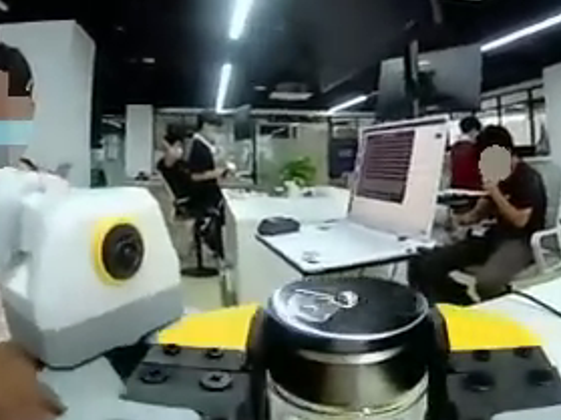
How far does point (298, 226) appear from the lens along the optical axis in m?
0.960

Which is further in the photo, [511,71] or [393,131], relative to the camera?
[511,71]

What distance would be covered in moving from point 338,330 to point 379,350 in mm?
11

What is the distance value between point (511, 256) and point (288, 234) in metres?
1.395

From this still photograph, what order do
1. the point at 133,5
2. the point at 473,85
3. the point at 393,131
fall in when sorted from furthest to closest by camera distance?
the point at 133,5 > the point at 473,85 > the point at 393,131

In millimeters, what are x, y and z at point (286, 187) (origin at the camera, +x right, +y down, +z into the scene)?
(46, -171, 3278)

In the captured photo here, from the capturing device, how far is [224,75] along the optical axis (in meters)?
5.434

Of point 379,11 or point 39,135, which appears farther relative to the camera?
point 39,135

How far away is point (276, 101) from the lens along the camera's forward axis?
533.4 cm

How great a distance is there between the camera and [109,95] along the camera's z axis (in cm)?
546.4

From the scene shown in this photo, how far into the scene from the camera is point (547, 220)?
1919mm

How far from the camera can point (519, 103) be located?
497.0 cm

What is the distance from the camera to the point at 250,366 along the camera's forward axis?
8.5 centimetres

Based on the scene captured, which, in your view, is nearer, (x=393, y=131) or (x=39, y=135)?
(x=393, y=131)

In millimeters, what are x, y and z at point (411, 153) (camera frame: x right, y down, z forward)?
(260, -109, 813)

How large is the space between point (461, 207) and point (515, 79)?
3953 millimetres

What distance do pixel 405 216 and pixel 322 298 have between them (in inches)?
28.52

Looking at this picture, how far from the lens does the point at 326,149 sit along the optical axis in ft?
16.208

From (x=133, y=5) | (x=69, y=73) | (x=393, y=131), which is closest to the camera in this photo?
(x=393, y=131)

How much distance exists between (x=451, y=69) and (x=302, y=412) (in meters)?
2.059

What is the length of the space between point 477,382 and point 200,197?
3927mm

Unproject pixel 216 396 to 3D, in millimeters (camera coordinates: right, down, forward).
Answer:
(-13, 35, 74)

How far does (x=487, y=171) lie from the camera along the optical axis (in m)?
2.029
